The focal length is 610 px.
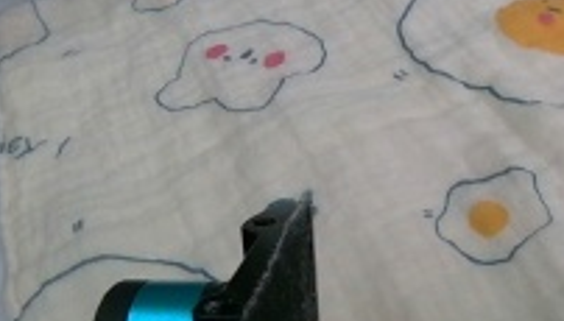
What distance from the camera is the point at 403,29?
209 millimetres

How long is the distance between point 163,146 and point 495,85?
0.106 m

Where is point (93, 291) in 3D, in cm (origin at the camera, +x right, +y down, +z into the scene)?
(-4.9, 3.6, 17.2)

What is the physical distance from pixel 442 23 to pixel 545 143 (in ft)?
0.210

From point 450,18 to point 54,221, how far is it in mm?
142

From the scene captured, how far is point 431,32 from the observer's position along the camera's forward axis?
0.669ft

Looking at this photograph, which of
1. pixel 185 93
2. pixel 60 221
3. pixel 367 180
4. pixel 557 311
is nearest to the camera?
pixel 557 311

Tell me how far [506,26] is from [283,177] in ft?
0.292

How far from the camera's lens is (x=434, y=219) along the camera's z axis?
0.506 feet

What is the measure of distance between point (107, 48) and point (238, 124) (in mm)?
79

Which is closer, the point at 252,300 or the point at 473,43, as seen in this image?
the point at 252,300

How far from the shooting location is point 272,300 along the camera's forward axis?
3.08 inches

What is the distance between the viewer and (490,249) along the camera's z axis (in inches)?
5.64

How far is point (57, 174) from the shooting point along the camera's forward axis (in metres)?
0.209

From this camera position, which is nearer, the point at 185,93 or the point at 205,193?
the point at 205,193

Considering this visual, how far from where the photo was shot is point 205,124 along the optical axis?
0.205 meters

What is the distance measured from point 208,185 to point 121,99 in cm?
6.0

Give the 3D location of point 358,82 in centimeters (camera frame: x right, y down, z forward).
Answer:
(2.5, -2.5, 19.7)

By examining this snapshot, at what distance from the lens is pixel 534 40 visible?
18.6 centimetres

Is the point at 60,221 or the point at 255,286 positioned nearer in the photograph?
the point at 255,286

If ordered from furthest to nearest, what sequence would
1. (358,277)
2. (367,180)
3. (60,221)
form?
1. (60,221)
2. (367,180)
3. (358,277)

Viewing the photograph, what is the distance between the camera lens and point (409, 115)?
0.596ft

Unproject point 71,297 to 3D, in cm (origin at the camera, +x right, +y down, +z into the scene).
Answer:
(-5.5, 3.7, 17.3)
